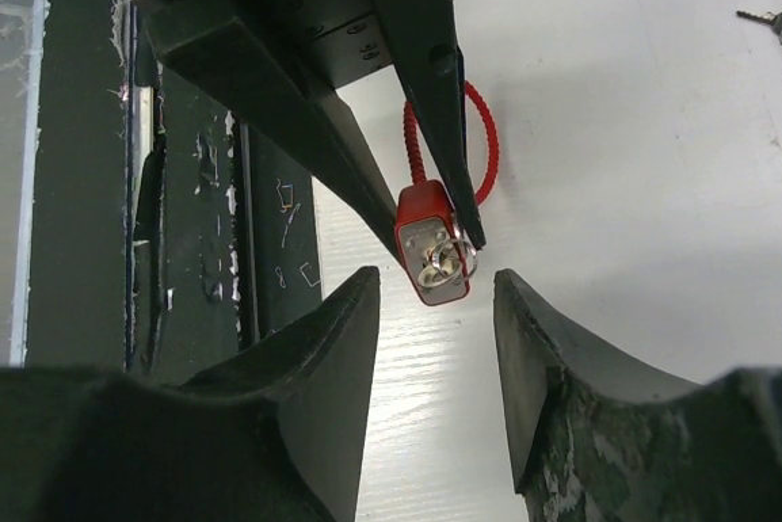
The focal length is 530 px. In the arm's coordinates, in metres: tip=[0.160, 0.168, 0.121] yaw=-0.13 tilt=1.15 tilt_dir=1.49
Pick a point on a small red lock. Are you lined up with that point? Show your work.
Small red lock: at (435, 251)
Spot straight below the gripper: (443, 290)
Error right in the image ≈ -0.001 m
Error up in the image ≈ 0.011 m
Image right, in the arm's axes = (cos(yaw), sin(yaw)) = (cos(-0.13), sin(-0.13)) = (0.992, -0.130)
Image up, in the arm's axes = (-sin(yaw), cos(yaw)) = (0.130, 0.992)
Move = error right · image right + error up · image up = -0.001 · (0.992, -0.130) + 0.011 · (0.130, 0.992) = (0.000, 0.011) m
New position = tip + move = (0.160, 0.168) + (0.000, 0.011) = (0.160, 0.179) m
Distance to move = √(0.000² + 0.011²) = 0.011 m
Lined up (within 0.02 m)? 0.011 < 0.02, so yes
